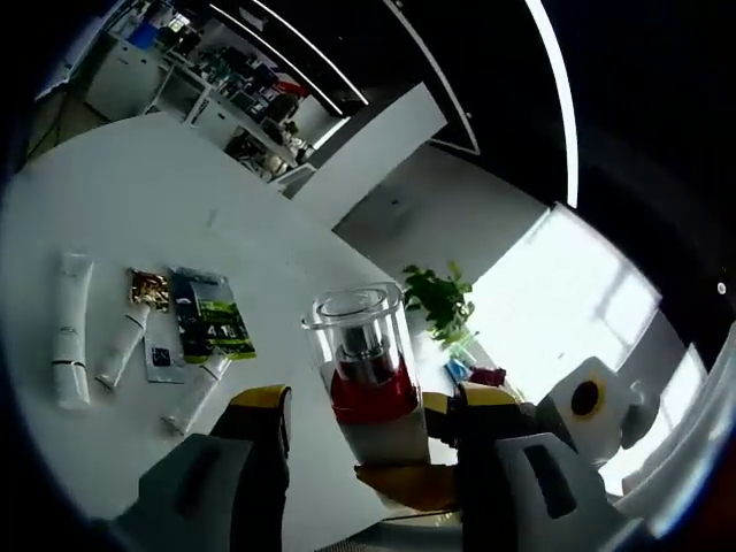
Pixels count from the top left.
Question: Say which is nearer to the lens: the green sachet @ (213, 328) or the spot at (466, 359).
Answer: the green sachet @ (213, 328)

Question: Give me the range from the camera to the spot at (338, 98). Measure in metres.
Answer: 4.98 metres

Question: Quick check: how far is the green sachet @ (213, 328) from the spot at (495, 326)? Measure in metres.
Answer: 2.48 metres

Question: What's the distance between the spot at (367, 284) and the spot at (406, 261)? Measure in metres.
Answer: 2.05 metres

